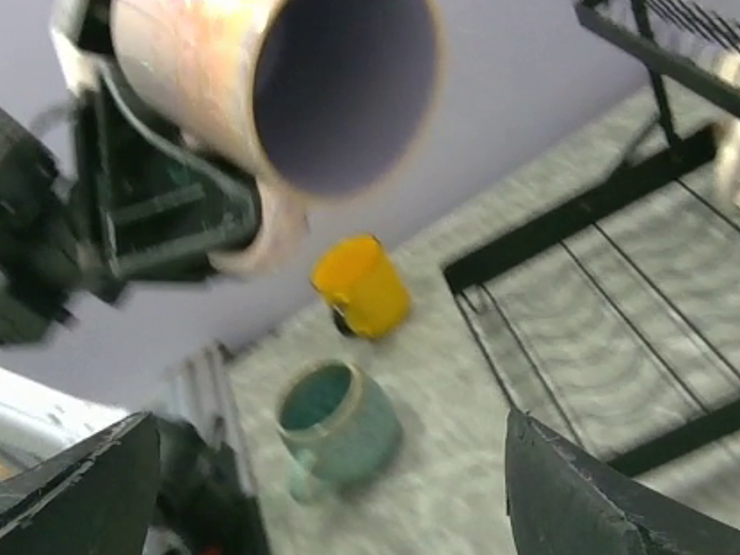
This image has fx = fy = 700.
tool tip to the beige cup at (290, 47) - 20.9 cm
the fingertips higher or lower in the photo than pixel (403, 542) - higher
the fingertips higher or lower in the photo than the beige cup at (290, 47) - lower
